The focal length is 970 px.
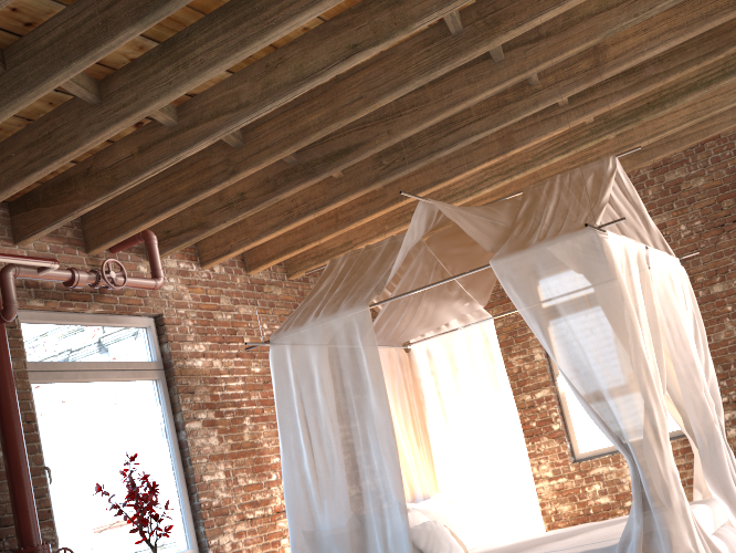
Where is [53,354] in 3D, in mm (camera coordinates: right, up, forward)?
(-2039, -513, 6509)

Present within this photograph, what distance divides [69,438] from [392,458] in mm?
2233

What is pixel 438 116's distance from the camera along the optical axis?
6.23 meters

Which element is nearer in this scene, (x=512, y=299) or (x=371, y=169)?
(x=512, y=299)

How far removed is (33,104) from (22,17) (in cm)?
84

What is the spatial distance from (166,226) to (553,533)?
140 inches

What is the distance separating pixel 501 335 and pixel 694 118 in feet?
8.76

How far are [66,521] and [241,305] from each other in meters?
2.55

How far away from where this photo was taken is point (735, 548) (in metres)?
5.85

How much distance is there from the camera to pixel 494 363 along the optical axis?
23.8ft

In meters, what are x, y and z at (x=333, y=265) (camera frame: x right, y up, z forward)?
(-0.24, 0.07, 6.86)

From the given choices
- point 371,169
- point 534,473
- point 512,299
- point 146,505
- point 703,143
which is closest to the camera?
point 512,299

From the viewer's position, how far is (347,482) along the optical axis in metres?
5.71

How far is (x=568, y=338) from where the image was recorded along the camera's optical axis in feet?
17.0

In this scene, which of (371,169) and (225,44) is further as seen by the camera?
(371,169)

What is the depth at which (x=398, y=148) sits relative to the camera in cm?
705

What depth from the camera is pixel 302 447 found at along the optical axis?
5843 millimetres

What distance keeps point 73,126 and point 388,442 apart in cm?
243

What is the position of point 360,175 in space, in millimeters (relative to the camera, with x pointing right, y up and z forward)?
(-50, 736, 7196)

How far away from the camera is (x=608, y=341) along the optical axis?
16.4 feet

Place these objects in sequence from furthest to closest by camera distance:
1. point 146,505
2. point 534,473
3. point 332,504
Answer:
point 534,473
point 146,505
point 332,504

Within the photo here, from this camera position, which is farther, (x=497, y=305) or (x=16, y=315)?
(x=497, y=305)

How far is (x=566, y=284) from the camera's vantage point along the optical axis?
202 inches
